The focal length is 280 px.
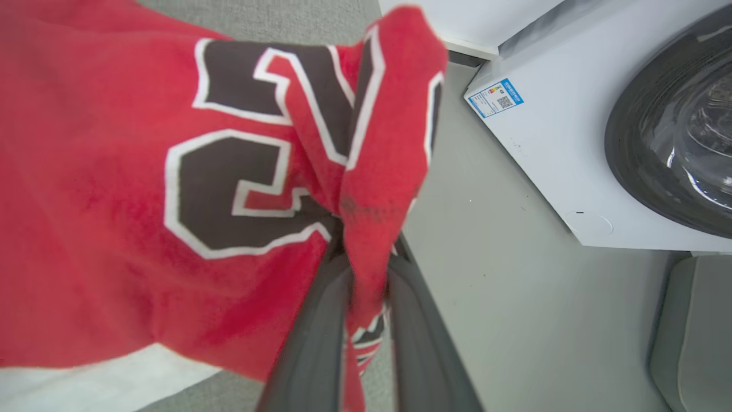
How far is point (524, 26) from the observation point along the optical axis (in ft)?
2.062

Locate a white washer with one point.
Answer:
[548, 142]

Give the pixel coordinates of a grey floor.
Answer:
(503, 297)

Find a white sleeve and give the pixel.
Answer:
(86, 383)

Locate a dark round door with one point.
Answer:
(675, 131)

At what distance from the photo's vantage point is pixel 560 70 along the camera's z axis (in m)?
0.513

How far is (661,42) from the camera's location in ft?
1.306

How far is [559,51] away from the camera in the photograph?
0.505 m
